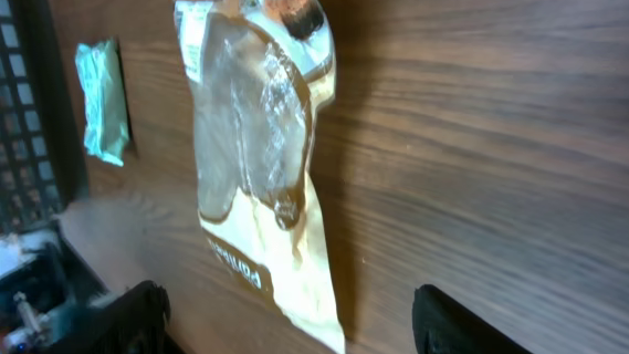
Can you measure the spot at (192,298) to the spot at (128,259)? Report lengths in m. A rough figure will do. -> Approx. 0.19 m
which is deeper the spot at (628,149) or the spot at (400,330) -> The spot at (400,330)
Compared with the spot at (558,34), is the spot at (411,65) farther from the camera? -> Yep
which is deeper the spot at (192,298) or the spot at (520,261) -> The spot at (192,298)
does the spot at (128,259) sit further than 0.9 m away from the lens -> Nope
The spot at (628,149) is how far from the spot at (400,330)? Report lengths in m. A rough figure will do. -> Approx. 0.13 m
